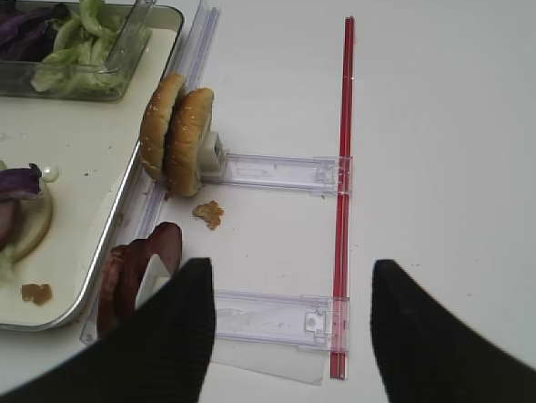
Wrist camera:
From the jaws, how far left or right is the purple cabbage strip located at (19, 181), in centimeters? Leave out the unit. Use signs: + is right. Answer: -21.1
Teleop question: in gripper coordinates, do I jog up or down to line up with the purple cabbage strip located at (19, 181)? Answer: down
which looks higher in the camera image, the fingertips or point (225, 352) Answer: the fingertips
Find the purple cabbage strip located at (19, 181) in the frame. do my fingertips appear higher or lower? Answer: lower
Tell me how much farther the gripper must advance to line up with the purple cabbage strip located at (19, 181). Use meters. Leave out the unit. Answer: 0.223
